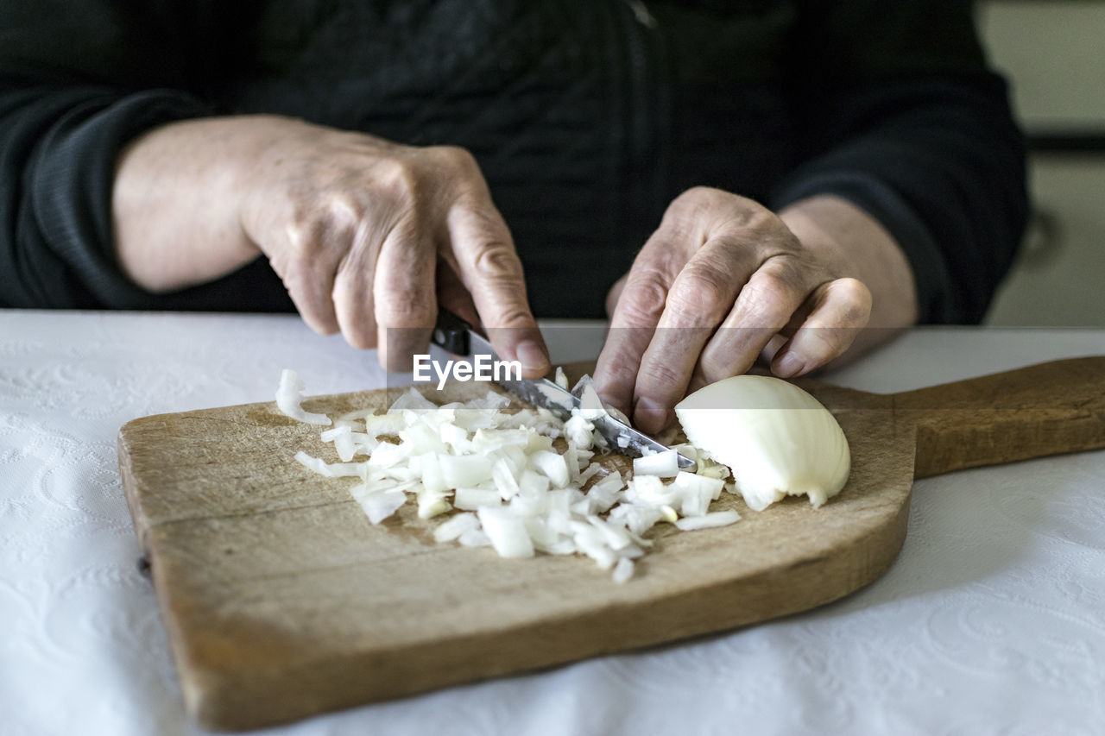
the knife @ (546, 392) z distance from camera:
44.2cm
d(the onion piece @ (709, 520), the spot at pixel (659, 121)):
33.7cm
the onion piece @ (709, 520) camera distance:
36.9cm
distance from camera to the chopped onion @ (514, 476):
38.4cm
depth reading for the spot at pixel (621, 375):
43.8cm
